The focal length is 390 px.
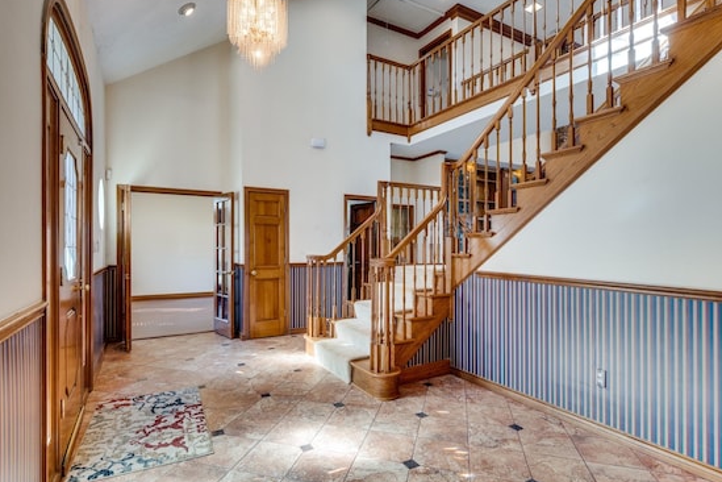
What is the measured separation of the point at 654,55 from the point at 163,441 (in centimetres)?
419

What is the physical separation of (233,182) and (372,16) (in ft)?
15.3

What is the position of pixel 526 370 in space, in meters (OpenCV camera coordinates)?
(1.40, 1.10, 3.36)

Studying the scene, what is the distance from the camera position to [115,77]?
16.7 ft

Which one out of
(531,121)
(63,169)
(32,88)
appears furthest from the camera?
(531,121)

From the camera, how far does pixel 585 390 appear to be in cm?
295

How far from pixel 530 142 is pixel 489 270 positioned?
5.11m

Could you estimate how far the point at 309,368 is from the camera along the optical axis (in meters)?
4.20

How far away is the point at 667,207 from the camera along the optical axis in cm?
253

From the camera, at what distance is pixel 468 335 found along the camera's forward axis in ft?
12.7

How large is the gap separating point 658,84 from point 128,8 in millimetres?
4423

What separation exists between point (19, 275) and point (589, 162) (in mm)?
3433

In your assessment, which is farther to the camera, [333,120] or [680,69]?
[333,120]

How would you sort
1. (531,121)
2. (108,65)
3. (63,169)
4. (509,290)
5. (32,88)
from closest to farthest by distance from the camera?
(32,88)
(63,169)
(509,290)
(108,65)
(531,121)

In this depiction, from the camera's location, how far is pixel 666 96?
2544mm

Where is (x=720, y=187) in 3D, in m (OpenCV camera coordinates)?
(2.06, -0.31, 2.32)

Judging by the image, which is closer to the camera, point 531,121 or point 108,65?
point 108,65

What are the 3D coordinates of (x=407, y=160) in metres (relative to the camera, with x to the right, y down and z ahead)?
(0.95, -1.70, 8.18)

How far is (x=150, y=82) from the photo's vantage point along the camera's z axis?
5.51 metres

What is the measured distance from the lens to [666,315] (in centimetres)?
252

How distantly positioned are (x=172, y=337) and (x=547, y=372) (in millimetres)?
4775

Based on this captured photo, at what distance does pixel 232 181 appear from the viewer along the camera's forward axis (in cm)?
569

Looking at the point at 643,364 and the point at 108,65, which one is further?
the point at 108,65
